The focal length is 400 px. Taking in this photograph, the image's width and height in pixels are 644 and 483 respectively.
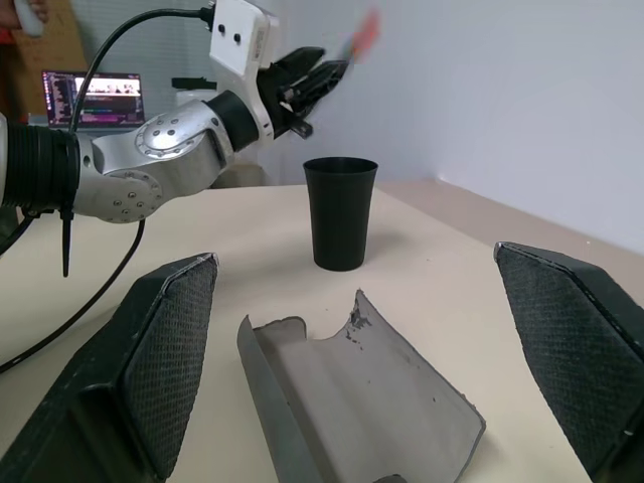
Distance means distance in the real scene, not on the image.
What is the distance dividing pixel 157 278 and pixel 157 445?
0.03 m

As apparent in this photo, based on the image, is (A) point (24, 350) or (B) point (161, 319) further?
(A) point (24, 350)

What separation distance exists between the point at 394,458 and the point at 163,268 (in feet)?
0.71

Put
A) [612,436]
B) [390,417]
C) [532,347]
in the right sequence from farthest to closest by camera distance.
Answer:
[390,417], [532,347], [612,436]

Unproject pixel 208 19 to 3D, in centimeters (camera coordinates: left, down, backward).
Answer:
(8.4, -17.0, -29.9)

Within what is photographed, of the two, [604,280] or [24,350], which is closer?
[604,280]

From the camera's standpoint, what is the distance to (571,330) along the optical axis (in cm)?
7.2

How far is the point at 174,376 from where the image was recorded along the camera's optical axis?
72 millimetres

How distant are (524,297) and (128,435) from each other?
8.3 centimetres

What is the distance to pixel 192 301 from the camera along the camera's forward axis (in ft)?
0.28

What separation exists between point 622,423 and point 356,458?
209mm

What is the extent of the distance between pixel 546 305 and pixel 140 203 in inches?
12.15

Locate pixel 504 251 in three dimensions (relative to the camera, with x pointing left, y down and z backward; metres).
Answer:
(-0.046, 0.002, -0.099)

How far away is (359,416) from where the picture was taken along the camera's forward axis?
272 millimetres

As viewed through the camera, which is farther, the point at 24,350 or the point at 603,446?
the point at 24,350

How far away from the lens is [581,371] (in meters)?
0.07

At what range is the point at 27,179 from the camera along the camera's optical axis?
10.27 inches

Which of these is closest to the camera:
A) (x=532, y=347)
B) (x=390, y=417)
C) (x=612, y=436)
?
(x=612, y=436)

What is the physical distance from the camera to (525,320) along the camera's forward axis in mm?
89

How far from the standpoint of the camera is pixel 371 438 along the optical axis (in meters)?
0.26

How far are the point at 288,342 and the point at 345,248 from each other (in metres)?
0.16

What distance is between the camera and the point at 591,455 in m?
0.07

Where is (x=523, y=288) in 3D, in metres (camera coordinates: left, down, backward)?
(-0.046, 0.010, -0.089)
